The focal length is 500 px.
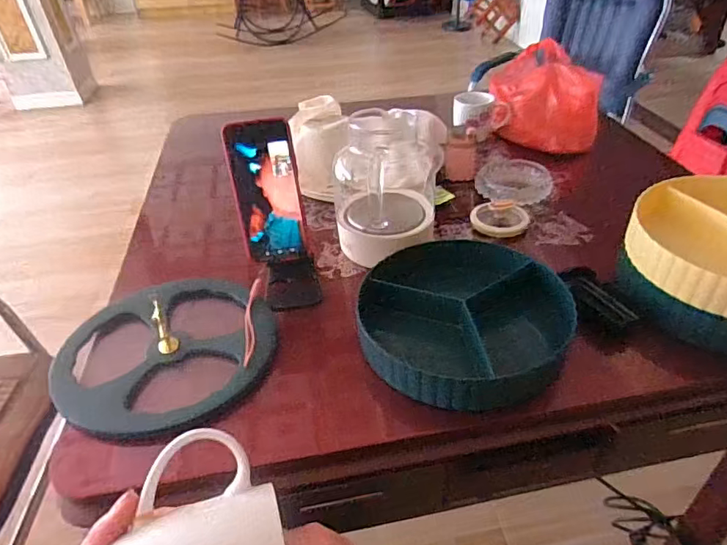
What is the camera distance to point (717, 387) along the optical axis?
0.531m

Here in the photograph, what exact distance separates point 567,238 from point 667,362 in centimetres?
24.6

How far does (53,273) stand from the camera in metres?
2.015

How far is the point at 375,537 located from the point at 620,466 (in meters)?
0.722

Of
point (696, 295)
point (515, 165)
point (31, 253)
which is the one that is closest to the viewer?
point (696, 295)

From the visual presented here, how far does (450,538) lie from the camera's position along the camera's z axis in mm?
1123

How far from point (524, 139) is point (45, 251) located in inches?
82.71

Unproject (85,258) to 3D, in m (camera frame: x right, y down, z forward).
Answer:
(-1.136, -0.051, 2.113)

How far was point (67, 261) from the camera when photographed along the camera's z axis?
6.946ft

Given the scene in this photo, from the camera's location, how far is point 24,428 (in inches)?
34.80

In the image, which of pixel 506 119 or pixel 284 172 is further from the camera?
pixel 506 119

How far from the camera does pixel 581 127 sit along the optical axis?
3.064ft

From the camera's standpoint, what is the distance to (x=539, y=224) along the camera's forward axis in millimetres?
780

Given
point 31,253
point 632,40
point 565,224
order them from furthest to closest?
point 31,253 > point 632,40 > point 565,224

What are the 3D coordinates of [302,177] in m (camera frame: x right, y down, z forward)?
(-0.106, -0.167, 0.905)

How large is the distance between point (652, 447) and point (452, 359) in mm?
268

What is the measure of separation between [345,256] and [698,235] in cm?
46.0

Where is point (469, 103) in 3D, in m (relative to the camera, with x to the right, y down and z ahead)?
(0.211, -0.332, 0.993)

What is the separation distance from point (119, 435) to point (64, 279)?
66.98 inches

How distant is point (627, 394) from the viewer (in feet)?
1.898

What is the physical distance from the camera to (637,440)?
1.866 ft

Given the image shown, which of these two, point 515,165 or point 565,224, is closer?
point 565,224

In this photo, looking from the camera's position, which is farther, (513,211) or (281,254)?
(513,211)
